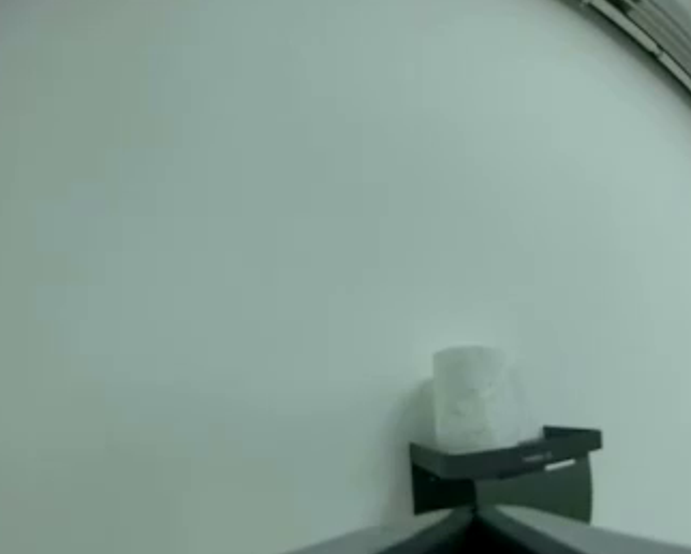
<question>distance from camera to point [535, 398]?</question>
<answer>36 centimeters.</answer>
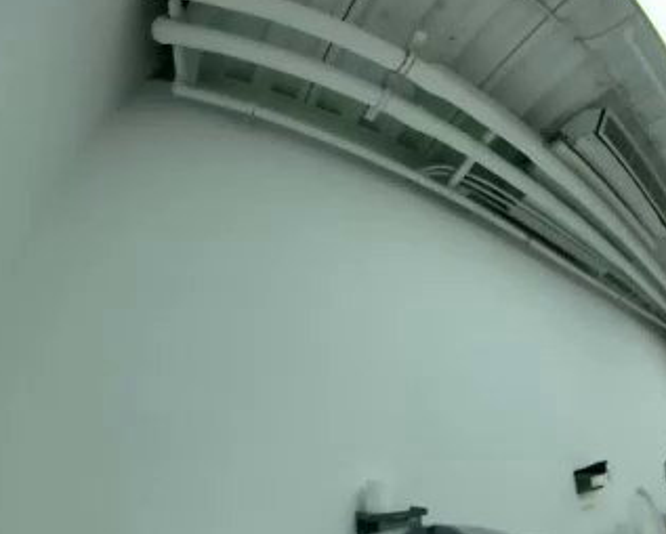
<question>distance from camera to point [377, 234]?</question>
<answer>144 centimeters.</answer>
